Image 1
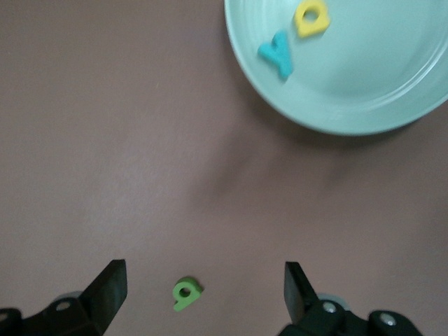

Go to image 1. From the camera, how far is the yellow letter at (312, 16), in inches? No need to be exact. Its depth is about 8 in.
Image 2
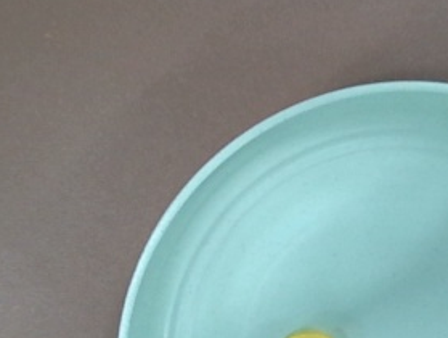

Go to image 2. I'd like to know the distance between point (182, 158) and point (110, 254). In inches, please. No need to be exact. Approximately 2 in.
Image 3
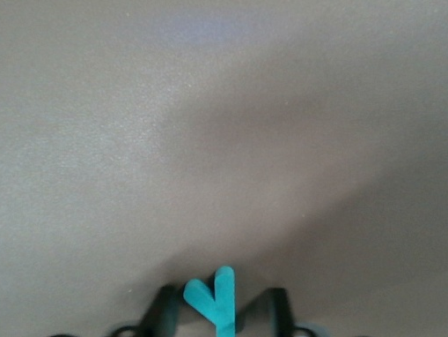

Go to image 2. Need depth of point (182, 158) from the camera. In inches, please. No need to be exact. Somewhere near 9 in.
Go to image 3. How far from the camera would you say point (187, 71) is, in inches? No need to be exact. It's about 6 in away.
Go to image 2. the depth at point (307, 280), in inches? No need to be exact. I'd estimate 9 in.
